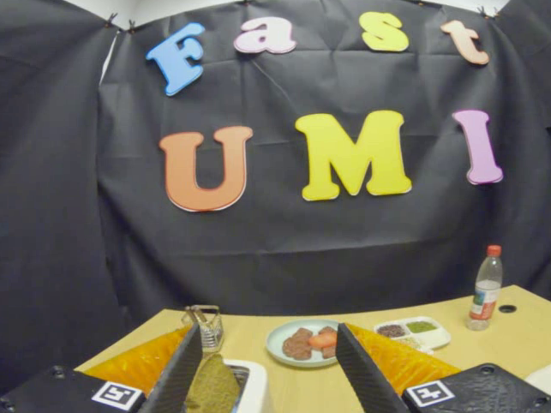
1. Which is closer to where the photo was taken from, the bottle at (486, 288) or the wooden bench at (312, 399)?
I'd say the wooden bench.
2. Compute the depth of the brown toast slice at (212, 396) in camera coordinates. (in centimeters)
It's about 19.2 cm away.
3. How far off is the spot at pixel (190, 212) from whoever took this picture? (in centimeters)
Around 88.0 cm.
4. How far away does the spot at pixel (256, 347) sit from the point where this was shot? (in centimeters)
Somewhere near 56.8 cm.
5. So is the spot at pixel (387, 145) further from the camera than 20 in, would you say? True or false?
true
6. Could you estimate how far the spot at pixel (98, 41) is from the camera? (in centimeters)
Around 74.6 cm.
